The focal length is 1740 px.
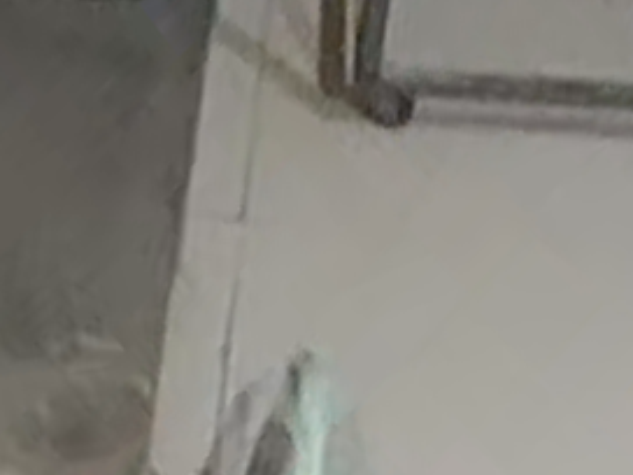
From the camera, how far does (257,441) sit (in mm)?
1015

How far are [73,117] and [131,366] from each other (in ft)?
0.726

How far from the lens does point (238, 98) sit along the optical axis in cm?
180.0

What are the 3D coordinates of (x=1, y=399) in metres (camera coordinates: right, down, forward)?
(-0.134, 0.069, 0.735)

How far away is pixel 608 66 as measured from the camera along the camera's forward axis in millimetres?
1845

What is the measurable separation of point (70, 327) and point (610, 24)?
3.965 feet

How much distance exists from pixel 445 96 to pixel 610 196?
0.783 feet

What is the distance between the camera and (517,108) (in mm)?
1738

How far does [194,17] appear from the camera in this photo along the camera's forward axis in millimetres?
922

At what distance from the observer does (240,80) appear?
1814 mm

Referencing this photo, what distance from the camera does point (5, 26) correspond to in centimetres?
91.2

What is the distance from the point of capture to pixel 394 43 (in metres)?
1.812

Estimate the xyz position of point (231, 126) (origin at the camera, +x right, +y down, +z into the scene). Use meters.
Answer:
(-0.087, -0.114, 1.795)

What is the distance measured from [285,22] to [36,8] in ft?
3.318

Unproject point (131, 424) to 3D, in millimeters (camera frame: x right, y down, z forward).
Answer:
(-78, 79, 736)

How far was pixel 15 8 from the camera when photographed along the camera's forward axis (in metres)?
0.908
